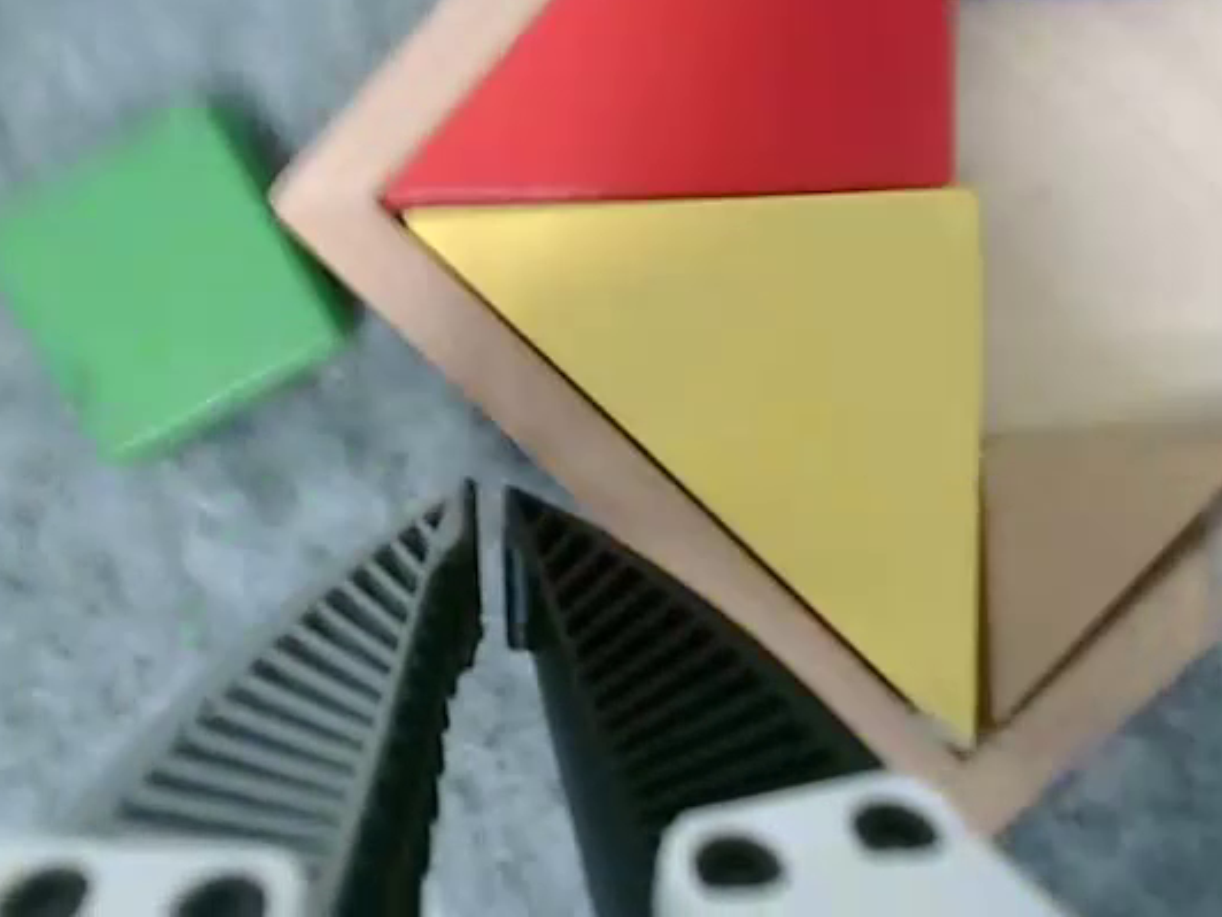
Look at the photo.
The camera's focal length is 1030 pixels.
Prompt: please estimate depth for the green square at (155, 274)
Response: I'd say 13.1 cm.

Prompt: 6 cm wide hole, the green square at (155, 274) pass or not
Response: Yes

